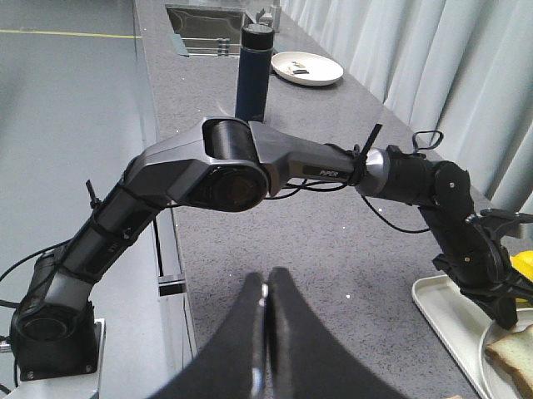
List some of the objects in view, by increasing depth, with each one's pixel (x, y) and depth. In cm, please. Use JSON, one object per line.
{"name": "bread slice", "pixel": [513, 352], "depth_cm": 50.0}
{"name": "white round plate", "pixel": [499, 385], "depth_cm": 50.8}
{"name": "white tray", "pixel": [460, 326], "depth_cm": 57.6}
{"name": "yellow object", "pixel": [522, 262], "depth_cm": 61.5}
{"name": "dark blue bottle", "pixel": [256, 41], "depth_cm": 83.8}
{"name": "white plate", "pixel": [299, 67], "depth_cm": 129.3}

